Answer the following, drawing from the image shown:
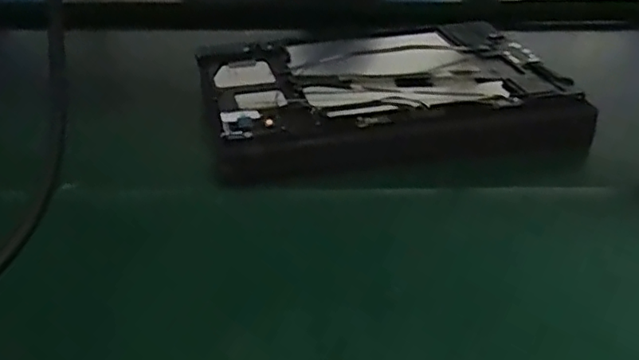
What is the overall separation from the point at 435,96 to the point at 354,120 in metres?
0.065

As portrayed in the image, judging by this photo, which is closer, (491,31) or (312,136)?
(312,136)

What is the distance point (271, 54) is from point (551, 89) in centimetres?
20.1

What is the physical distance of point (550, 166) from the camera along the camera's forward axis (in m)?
0.394

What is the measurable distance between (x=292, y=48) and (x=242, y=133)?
136 mm

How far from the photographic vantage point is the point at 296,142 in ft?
1.187

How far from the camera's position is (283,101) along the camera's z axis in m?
0.397

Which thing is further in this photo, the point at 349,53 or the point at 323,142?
the point at 349,53

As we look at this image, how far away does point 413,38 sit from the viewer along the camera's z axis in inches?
19.43

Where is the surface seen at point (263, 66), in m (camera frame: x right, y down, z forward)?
(-0.041, -0.083, 0.452)

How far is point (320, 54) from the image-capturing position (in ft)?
1.525

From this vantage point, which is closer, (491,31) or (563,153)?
(563,153)

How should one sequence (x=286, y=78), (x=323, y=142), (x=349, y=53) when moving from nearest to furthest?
(x=323, y=142) → (x=286, y=78) → (x=349, y=53)

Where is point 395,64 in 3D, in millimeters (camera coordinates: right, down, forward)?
(57, -87, 462)

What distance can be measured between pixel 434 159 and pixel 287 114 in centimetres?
9.5

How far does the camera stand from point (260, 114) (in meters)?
0.381

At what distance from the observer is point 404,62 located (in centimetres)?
46.5

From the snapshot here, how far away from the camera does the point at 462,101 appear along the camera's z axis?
397mm

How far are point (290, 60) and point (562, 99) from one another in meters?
0.190

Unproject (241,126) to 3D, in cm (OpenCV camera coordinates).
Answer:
(-4.6, -3.2, 36.5)

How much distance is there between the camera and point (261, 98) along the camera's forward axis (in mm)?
402

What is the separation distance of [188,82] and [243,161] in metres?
0.202

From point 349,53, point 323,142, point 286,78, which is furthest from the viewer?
point 349,53
